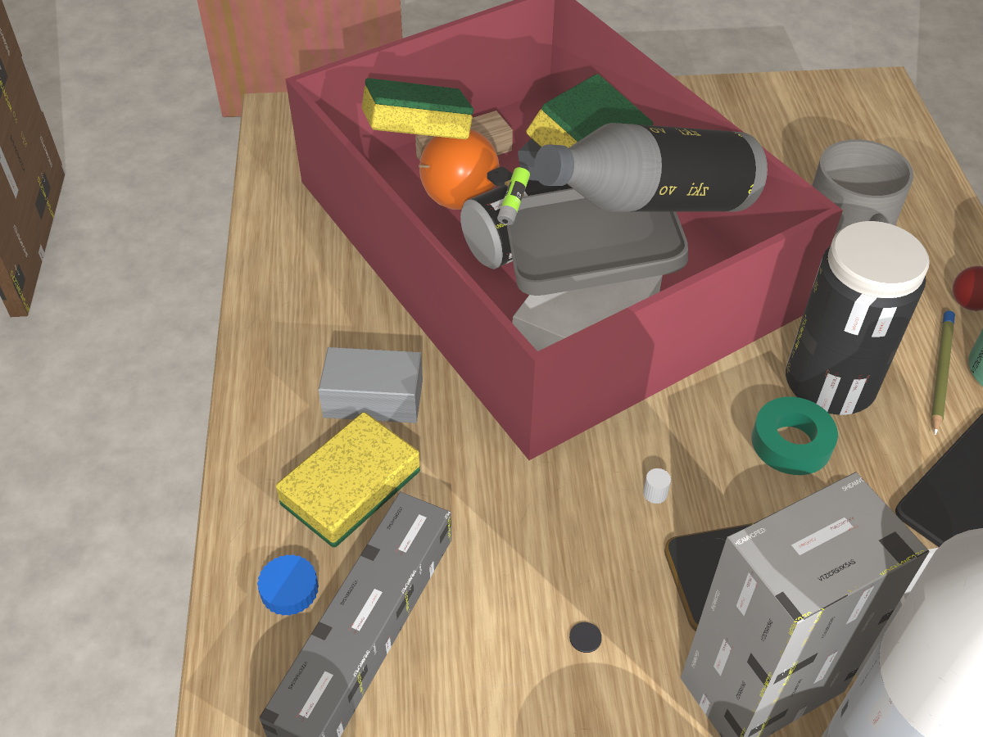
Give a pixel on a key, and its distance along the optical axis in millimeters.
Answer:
(500, 177), 973 millimeters

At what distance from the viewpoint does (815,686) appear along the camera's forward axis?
68.6 cm

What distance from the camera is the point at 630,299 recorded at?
92.8 centimetres

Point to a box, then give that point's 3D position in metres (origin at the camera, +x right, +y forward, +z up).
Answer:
(798, 608), at (0.162, 0.574, -0.126)

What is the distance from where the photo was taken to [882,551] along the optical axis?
1.959 feet

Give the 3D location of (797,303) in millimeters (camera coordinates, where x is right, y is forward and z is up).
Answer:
(265, 943, 56)

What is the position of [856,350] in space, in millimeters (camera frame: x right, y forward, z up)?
(277, 826, 14)

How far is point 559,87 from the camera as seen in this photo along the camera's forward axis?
1157 mm

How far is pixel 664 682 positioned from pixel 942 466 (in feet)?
0.960

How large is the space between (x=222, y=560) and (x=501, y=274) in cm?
36.1

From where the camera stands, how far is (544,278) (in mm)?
877

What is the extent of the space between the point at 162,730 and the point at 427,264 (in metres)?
0.907

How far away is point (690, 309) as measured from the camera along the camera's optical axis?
2.770 ft

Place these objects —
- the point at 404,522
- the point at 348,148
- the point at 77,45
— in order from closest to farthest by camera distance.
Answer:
the point at 404,522 < the point at 348,148 < the point at 77,45

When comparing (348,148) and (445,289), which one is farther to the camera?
(348,148)

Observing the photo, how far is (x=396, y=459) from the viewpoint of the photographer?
32.56 inches

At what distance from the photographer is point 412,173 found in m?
1.082

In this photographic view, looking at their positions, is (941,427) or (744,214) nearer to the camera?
(941,427)

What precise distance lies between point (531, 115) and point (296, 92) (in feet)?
0.909
